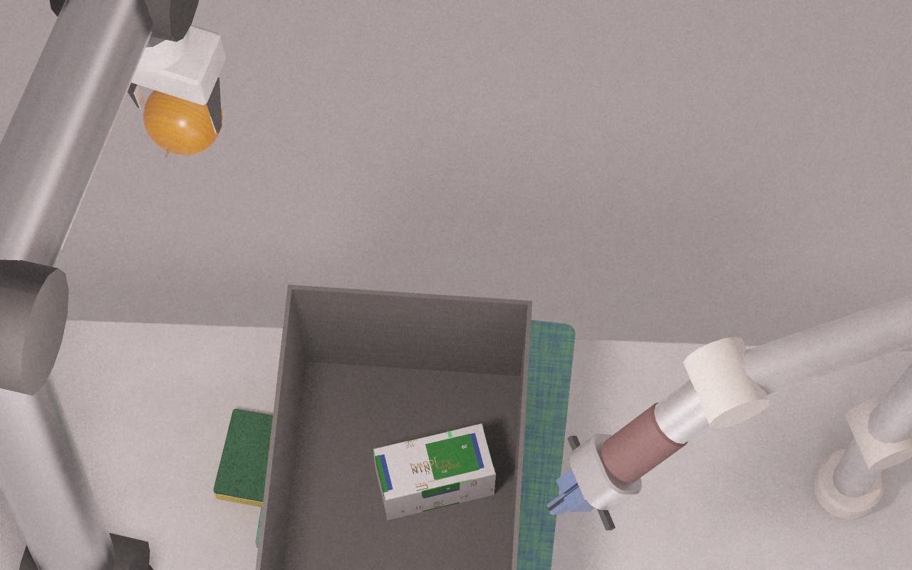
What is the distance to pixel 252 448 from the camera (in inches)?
84.81

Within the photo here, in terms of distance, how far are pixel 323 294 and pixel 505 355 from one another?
245mm

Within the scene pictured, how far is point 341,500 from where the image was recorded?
7.080 feet

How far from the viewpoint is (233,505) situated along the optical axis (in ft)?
7.08

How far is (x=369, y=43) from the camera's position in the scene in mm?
3181

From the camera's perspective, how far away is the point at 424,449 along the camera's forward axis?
2.10 meters

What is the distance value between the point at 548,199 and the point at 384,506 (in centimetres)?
102.0

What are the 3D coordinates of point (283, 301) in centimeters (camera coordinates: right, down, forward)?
(-27.1, 2.6, 299.8)

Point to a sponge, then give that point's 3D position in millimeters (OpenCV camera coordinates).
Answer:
[244, 459], at (-238, 196, 2149)

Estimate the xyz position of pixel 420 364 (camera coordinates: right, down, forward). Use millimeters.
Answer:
(-41, 92, 2205)

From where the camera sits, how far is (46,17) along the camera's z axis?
125.93 inches

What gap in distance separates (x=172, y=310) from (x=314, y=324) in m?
0.92

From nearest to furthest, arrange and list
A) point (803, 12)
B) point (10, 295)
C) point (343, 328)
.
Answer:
1. point (10, 295)
2. point (343, 328)
3. point (803, 12)

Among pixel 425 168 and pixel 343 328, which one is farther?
pixel 425 168

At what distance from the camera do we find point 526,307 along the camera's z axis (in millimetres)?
2025

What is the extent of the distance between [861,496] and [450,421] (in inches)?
18.52

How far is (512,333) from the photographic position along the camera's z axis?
2.10 m

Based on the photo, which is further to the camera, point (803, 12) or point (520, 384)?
point (803, 12)
